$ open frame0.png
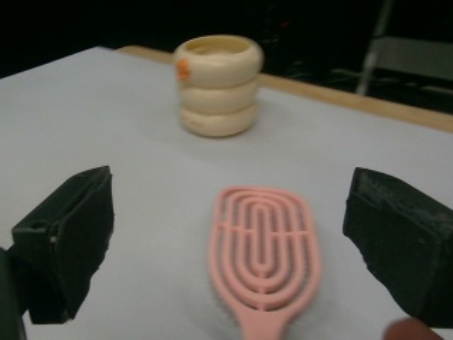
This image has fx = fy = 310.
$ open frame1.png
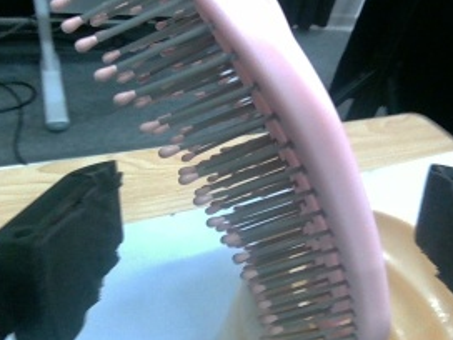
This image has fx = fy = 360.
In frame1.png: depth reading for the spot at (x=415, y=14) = 108 centimetres
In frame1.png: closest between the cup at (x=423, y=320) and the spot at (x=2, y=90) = the cup at (x=423, y=320)
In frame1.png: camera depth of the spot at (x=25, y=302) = 6 centimetres
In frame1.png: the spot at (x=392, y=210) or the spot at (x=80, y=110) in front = the spot at (x=392, y=210)
